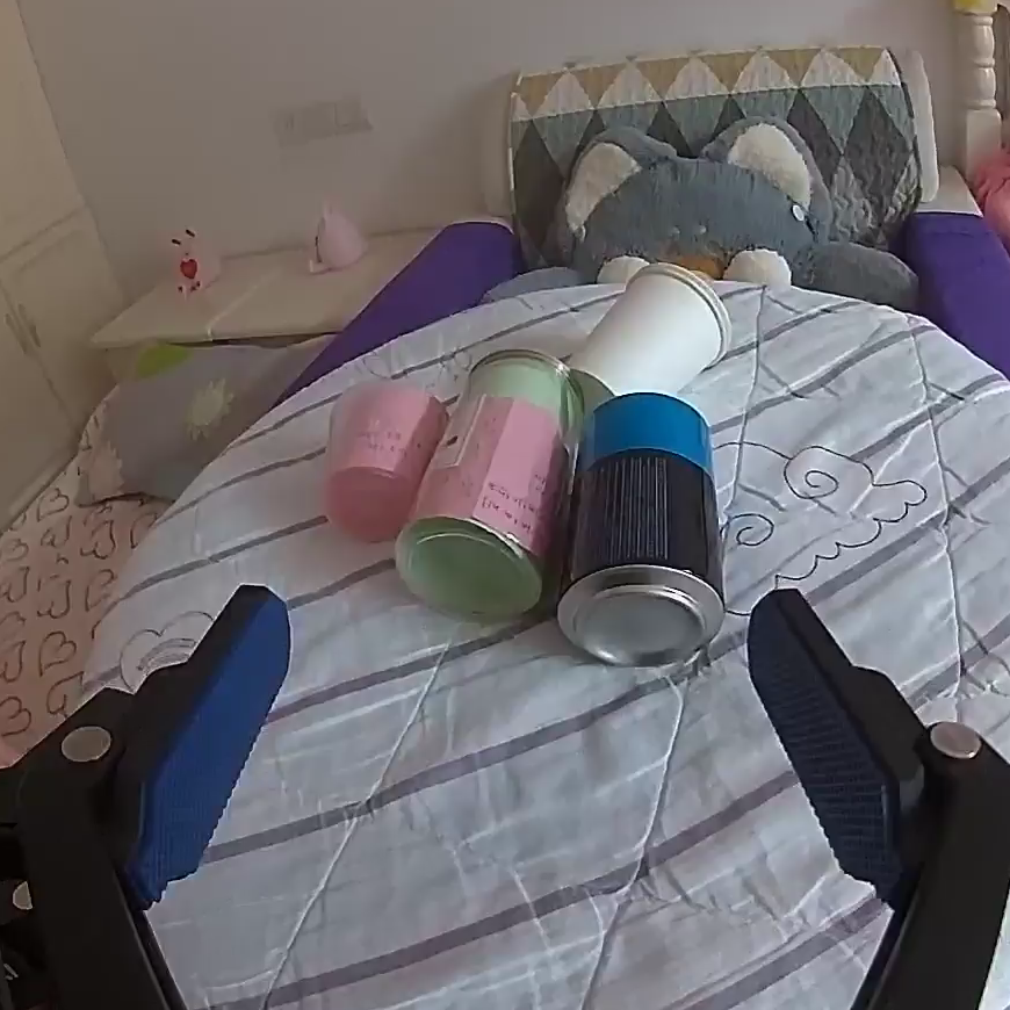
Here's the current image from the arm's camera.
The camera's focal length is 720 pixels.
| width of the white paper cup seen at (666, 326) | 6.4 cm |
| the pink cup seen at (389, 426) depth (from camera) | 37.3 cm |
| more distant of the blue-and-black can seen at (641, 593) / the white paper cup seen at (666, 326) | the white paper cup |
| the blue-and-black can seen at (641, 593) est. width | 5.9 cm |
